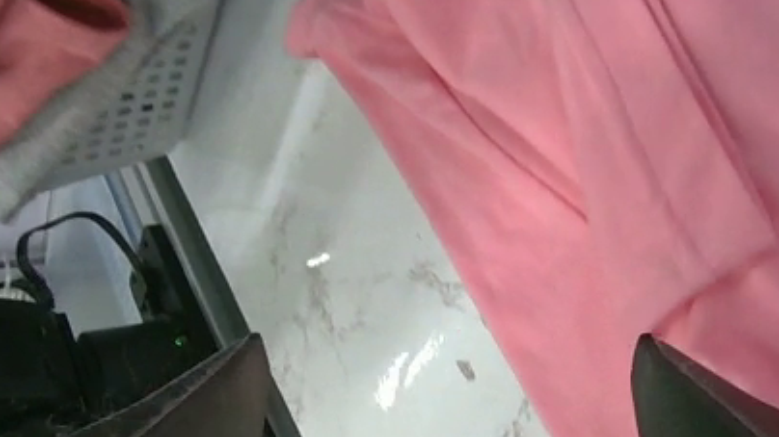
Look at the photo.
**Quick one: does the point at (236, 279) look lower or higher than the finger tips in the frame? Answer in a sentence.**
In the frame, the point at (236, 279) appears higher than the finger tips.

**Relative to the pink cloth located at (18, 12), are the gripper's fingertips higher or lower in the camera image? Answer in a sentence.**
In the camera image, the gripper's fingertips appear lower than the pink cloth located at (18, 12).

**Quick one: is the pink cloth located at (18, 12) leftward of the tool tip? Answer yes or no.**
yes

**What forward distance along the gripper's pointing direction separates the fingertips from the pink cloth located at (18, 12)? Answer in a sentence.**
The forward distance from the fingertips along the gripper's axis to the pink cloth located at (18, 12) is 18.4 cm.

